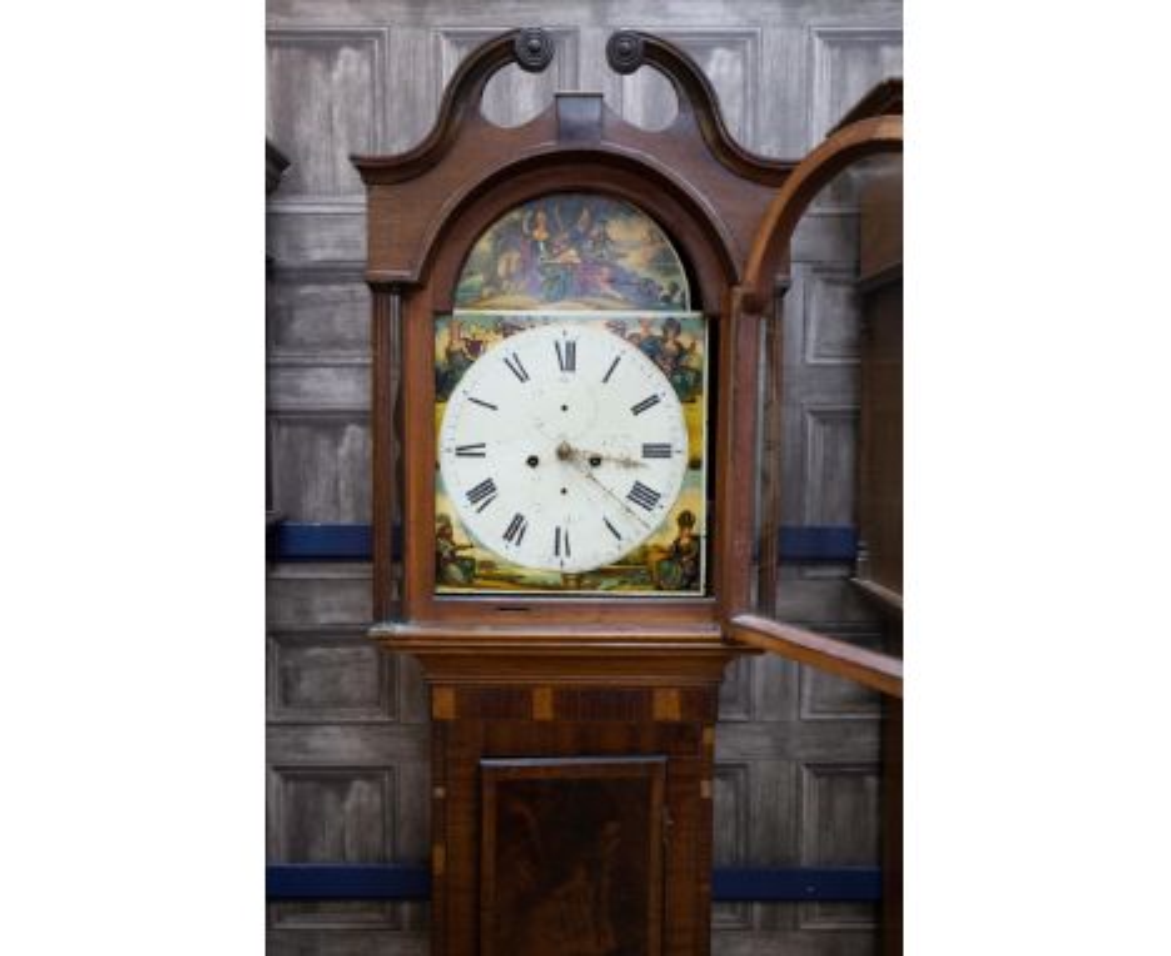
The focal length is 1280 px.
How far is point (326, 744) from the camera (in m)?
2.007
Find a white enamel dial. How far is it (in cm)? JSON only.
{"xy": [564, 449], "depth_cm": 158.8}
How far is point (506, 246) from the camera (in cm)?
158.2
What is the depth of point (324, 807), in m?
2.012
